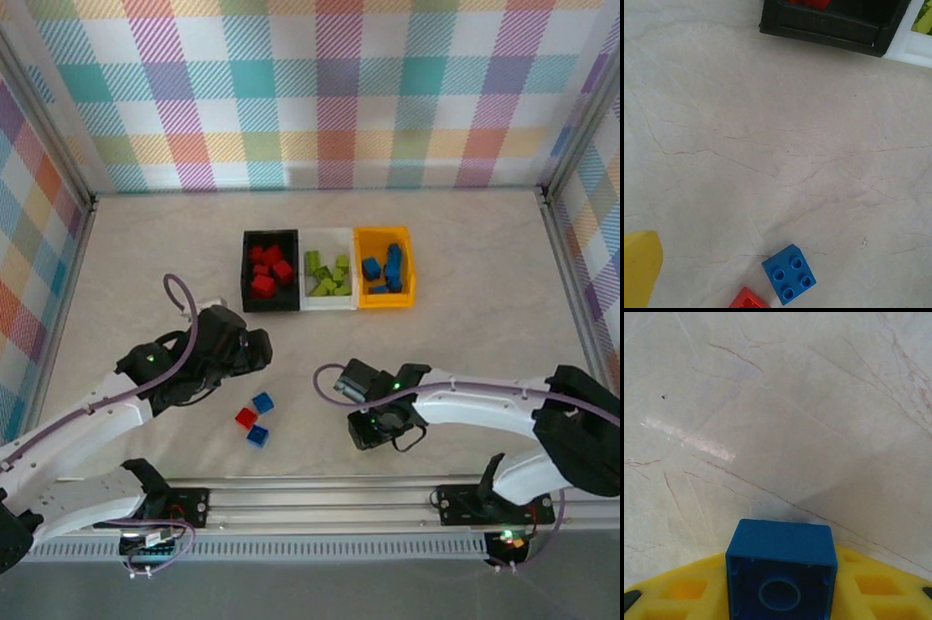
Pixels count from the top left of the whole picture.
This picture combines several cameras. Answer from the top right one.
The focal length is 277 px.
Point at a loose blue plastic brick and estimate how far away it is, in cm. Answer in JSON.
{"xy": [788, 274], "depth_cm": 21.3}
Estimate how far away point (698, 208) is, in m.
0.222
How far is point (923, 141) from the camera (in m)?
0.293
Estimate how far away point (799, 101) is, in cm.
26.2
